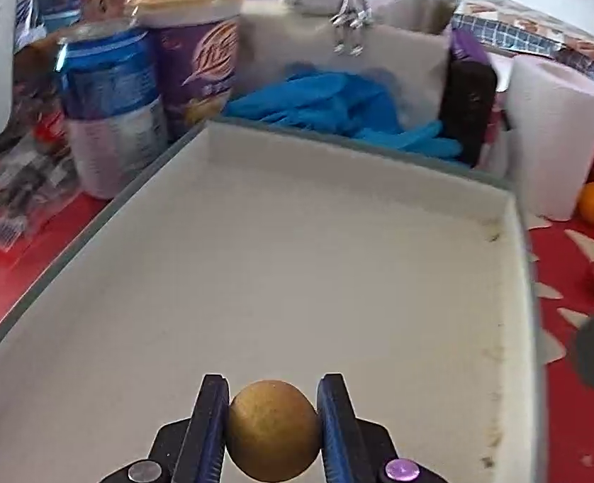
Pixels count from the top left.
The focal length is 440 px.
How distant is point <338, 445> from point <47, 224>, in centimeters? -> Close to 24.7 centimeters.
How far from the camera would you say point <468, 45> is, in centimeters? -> Close to 32.2 centimeters.
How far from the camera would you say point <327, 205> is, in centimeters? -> It's roughly 26.9 centimeters from the lens.
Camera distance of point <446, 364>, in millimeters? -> About 184 millimeters from the camera.
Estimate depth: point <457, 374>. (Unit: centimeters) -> Roughly 18.0 centimeters.
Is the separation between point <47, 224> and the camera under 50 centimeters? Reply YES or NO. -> YES
